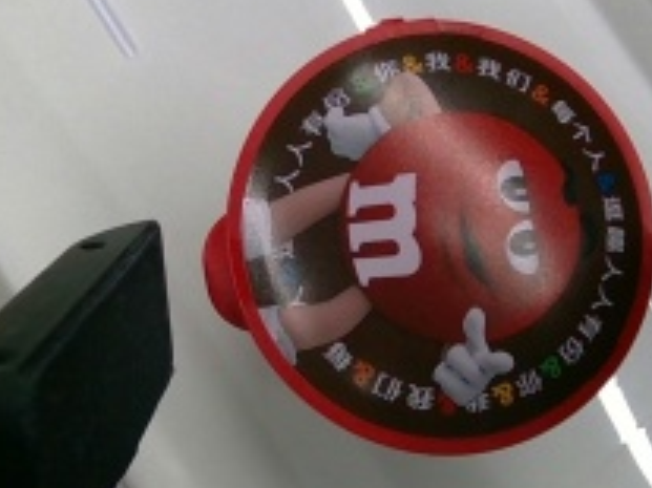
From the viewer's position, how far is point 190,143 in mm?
177

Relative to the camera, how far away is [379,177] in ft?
0.331

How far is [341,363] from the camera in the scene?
0.098 m

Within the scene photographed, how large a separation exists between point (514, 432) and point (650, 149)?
0.402 feet

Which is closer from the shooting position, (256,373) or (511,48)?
(511,48)

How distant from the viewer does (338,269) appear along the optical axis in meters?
0.099

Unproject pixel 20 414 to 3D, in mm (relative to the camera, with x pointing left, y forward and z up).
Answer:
(27, 64, -15)

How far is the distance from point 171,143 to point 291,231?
0.087 m

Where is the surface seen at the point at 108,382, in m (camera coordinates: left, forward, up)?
(0.024, 0.080, -0.016)

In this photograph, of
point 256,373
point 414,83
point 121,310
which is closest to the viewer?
point 121,310

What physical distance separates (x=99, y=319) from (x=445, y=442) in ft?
0.167

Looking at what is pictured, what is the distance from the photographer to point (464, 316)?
0.325 feet

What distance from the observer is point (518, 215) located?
10.1 centimetres

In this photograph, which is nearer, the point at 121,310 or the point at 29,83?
the point at 121,310

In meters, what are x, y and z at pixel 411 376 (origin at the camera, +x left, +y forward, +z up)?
(-0.012, 0.098, -0.019)

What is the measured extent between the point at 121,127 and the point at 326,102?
90mm

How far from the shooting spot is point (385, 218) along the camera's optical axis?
10.0cm

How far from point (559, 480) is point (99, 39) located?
165 millimetres

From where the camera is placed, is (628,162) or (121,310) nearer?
(121,310)

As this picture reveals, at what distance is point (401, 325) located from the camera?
0.098 metres

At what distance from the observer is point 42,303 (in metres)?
0.076

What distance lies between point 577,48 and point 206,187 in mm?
111

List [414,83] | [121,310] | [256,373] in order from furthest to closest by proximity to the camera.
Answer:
[256,373], [414,83], [121,310]
